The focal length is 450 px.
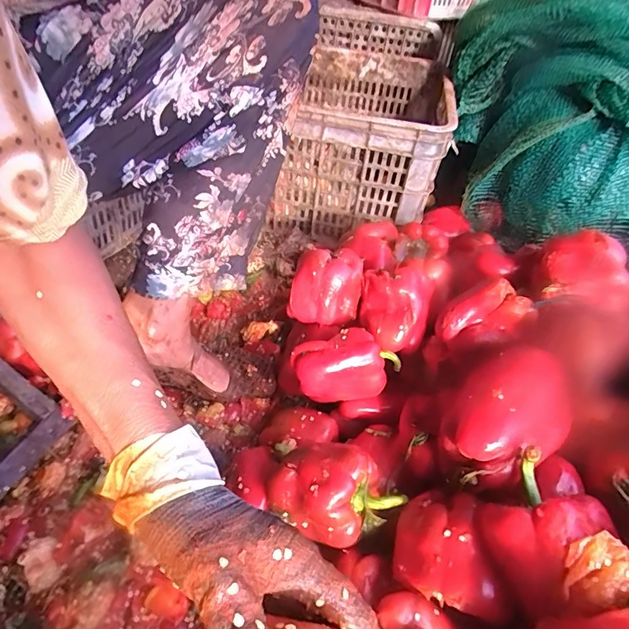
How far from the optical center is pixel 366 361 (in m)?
0.496

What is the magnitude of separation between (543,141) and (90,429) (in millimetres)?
771

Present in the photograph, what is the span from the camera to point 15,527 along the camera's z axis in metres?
0.426

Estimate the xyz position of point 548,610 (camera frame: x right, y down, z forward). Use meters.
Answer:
(0.162, 0.206, 0.310)

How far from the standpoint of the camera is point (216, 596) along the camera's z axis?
19.3 cm

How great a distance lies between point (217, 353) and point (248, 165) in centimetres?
26.6

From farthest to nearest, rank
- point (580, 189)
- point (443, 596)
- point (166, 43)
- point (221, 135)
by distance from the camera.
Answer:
1. point (580, 189)
2. point (221, 135)
3. point (166, 43)
4. point (443, 596)

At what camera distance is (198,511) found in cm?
22.0

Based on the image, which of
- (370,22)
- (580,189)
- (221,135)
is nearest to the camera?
(221,135)

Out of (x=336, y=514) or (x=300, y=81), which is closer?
(x=336, y=514)

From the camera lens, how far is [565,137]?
71.1 cm

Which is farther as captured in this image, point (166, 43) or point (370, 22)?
point (370, 22)

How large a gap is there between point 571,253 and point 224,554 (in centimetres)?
44.3

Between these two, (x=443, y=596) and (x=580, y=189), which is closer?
(x=443, y=596)

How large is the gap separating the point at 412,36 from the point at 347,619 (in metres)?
1.214

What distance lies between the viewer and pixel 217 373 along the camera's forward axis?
1.849 ft

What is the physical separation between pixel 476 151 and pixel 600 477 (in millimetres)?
668

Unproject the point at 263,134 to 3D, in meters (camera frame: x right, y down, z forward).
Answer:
(-0.051, -0.180, 0.451)

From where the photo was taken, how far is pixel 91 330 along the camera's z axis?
0.270 m

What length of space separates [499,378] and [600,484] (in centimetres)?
13.0

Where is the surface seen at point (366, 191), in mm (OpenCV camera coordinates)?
(99, -235, 868)

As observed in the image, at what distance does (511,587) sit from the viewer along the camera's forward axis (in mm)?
332

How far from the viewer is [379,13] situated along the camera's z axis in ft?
3.577
